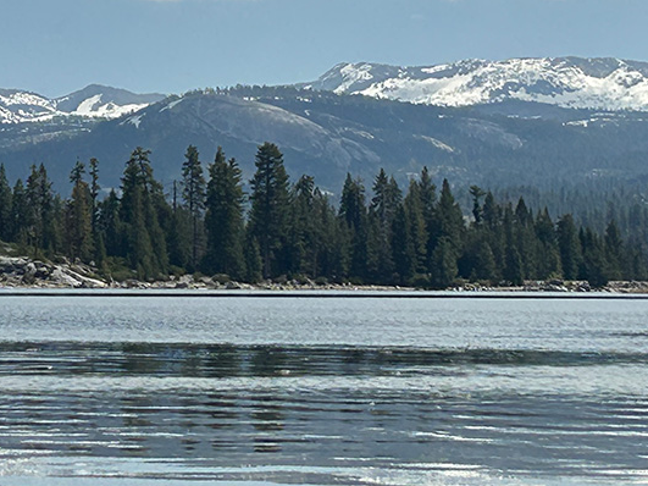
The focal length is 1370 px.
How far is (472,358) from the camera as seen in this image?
151 ft

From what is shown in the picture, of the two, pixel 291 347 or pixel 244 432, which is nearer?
pixel 244 432

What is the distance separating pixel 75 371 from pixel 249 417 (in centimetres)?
1257

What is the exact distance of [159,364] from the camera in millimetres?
39861

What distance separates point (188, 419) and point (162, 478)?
716cm

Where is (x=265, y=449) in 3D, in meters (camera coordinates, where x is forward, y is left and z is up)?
(19.52, 0.83, -2.92)

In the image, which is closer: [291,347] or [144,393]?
[144,393]

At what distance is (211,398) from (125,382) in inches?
177

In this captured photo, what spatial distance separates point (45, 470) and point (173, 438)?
3.90 m

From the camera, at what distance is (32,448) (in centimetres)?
1920

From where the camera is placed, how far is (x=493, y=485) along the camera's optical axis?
1649 cm

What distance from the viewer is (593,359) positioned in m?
46.7

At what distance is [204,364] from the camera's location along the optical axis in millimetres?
40269

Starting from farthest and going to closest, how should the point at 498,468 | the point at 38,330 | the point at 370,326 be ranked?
1. the point at 370,326
2. the point at 38,330
3. the point at 498,468

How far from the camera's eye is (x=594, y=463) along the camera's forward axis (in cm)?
1871

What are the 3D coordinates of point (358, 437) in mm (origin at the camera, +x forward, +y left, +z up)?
(21337, -525, -3002)

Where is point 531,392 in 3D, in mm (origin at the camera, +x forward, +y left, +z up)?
(31159, -4662, -3359)

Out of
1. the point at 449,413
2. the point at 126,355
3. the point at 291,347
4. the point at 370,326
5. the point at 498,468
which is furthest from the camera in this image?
the point at 370,326

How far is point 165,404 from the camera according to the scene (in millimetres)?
26694

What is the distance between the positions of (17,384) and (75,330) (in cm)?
3551

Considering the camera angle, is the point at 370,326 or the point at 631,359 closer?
the point at 631,359

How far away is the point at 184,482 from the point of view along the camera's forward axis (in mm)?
16322

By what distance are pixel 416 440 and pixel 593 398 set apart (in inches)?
381
